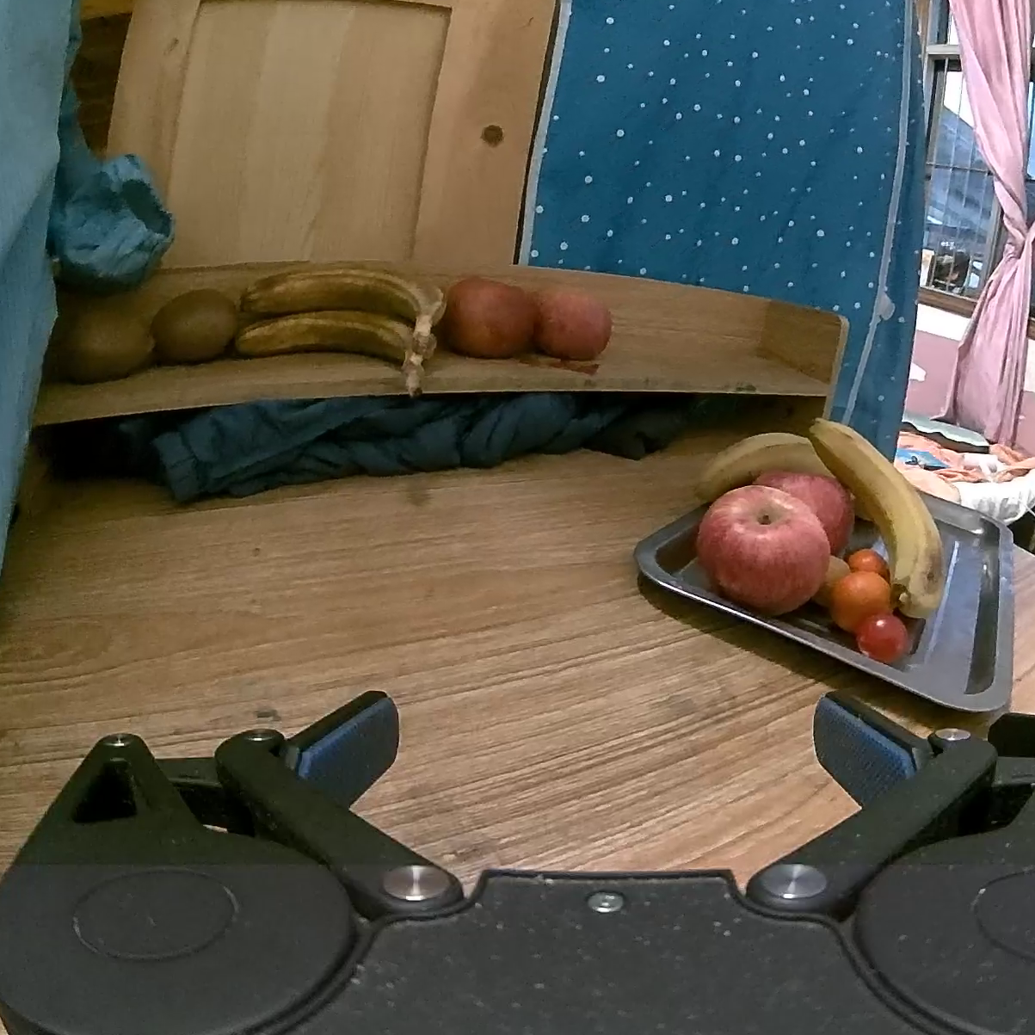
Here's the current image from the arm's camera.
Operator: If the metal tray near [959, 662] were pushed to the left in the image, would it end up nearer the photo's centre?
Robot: Yes.
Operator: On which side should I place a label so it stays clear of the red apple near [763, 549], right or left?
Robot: Left.
